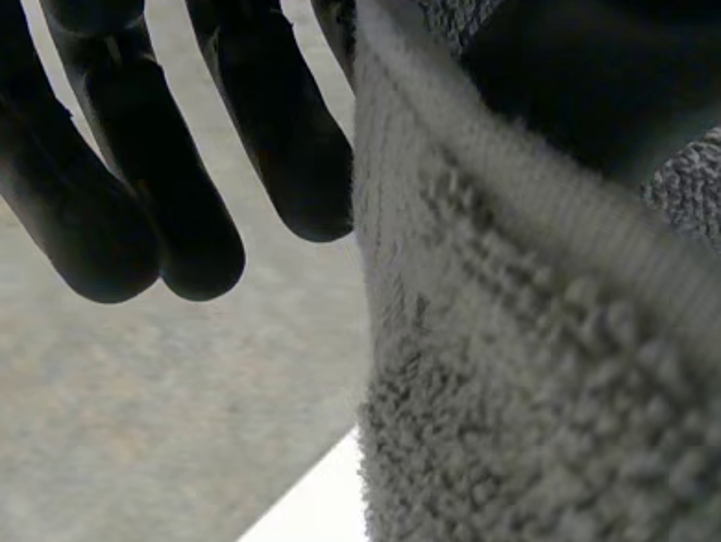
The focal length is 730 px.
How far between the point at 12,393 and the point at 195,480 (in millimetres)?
193

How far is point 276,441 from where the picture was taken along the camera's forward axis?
73.0cm

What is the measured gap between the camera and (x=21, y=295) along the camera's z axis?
66.4 centimetres

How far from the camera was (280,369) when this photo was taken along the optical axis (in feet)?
2.413

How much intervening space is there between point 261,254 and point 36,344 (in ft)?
0.768

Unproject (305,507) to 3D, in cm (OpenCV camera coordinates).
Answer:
(-5.0, 21.7, 65.4)

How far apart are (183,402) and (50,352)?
0.135 meters

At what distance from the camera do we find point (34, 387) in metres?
0.662

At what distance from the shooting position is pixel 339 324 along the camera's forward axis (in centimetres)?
75.7

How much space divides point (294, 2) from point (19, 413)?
0.491 metres

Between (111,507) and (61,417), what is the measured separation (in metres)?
0.101

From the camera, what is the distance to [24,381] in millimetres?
660

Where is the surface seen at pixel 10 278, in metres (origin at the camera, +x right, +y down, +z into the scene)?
(-0.329, 0.007, 0.661)

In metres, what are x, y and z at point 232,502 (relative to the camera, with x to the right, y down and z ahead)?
(-0.129, 0.233, 0.714)

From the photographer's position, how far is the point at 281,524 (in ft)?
2.175

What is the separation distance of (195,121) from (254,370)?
25.7 centimetres

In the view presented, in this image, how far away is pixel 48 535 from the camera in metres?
0.660

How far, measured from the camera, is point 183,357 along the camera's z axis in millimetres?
707
